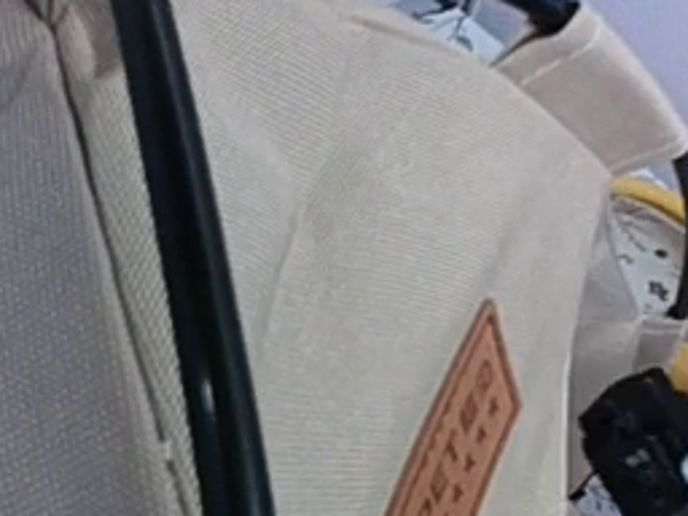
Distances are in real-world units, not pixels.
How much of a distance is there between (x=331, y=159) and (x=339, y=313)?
2.2 centimetres

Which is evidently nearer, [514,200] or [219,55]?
[219,55]

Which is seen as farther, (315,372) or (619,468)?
(619,468)

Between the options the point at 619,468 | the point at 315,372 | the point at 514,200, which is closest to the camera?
the point at 315,372

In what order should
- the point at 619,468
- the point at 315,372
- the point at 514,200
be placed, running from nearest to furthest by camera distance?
the point at 315,372 < the point at 514,200 < the point at 619,468

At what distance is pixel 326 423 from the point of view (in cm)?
11.9

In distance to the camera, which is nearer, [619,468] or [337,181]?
[337,181]

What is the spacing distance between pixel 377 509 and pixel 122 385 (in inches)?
1.97

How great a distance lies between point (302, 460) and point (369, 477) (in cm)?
1.5

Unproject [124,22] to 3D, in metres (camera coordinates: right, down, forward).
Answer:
(-0.021, -0.023, 0.085)

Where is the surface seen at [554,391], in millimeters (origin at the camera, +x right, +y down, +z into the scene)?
(44, 27, 184)

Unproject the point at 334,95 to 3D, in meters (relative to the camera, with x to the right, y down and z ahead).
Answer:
(-0.001, -0.024, 0.132)

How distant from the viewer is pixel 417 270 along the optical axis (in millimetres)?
139

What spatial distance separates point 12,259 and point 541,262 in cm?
10.5

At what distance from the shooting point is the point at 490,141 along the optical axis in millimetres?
157

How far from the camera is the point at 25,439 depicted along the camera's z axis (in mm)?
90

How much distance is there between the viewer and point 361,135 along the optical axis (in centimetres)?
13.4

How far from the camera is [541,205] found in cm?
17.0

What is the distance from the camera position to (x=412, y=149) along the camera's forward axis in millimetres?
142

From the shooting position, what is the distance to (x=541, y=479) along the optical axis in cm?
18.3

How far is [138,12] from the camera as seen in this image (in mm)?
85

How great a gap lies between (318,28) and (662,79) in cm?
66.1
